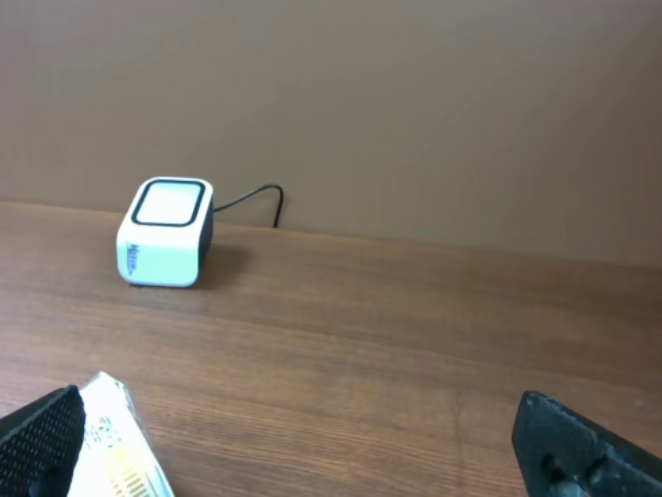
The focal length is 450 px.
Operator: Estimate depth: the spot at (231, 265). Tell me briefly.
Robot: 53.3 cm, roughly.
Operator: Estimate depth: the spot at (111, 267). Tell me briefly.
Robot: 50.8 cm, roughly.
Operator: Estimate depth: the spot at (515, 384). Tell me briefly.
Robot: 38.7 cm, roughly.
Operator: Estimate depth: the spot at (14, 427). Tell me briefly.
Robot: 7.0 cm, roughly.
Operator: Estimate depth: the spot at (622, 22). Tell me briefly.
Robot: 50.2 cm, roughly.
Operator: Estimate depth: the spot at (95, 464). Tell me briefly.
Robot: 19.2 cm, roughly.
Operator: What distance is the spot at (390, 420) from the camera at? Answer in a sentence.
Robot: The depth is 33.8 cm.
